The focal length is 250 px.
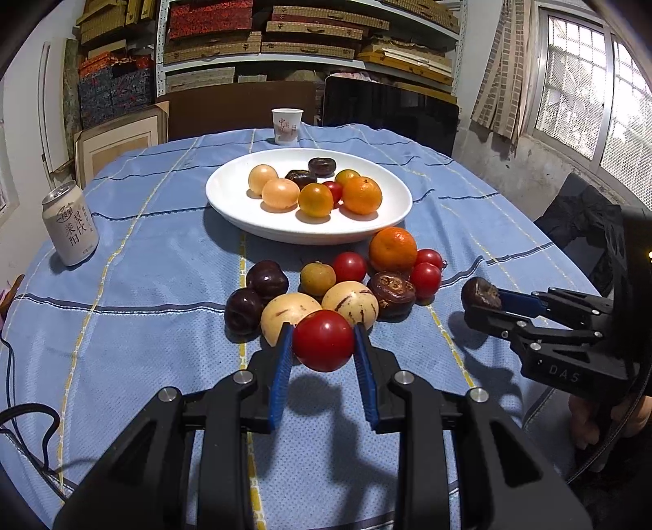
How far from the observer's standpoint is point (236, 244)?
244 millimetres

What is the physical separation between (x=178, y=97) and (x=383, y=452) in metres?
1.54

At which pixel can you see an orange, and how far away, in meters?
(362, 195), 0.271 meters

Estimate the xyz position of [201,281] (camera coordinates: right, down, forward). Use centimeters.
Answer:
(-10.7, 1.1, 20.4)

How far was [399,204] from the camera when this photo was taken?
297mm

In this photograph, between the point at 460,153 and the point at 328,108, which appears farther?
the point at 460,153

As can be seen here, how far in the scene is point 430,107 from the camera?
1290 millimetres

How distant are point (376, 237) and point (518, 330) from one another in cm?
14.3

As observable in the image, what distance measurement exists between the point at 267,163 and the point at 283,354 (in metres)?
0.34

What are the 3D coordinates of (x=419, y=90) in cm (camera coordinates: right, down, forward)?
(64.0, -116.9, 124.1)

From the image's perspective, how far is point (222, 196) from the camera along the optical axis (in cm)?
27.5

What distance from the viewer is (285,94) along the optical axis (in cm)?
112.9

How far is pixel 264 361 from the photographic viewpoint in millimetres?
90

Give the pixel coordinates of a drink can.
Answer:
(70, 224)

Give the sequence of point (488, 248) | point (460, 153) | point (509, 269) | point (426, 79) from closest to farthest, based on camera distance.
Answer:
point (509, 269)
point (488, 248)
point (426, 79)
point (460, 153)

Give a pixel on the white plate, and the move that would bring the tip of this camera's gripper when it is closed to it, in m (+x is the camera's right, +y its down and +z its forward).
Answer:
[232,199], offset (-0.110, -0.121, 0.159)

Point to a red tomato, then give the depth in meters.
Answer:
(323, 347), 0.106 meters

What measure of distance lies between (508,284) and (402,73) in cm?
160.8

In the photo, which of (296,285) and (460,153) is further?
(460,153)

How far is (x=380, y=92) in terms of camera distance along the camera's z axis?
116.5 centimetres

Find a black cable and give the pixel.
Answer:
(31, 408)

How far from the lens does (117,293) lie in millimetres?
178

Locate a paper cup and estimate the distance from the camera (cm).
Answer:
[287,126], 49.7 cm
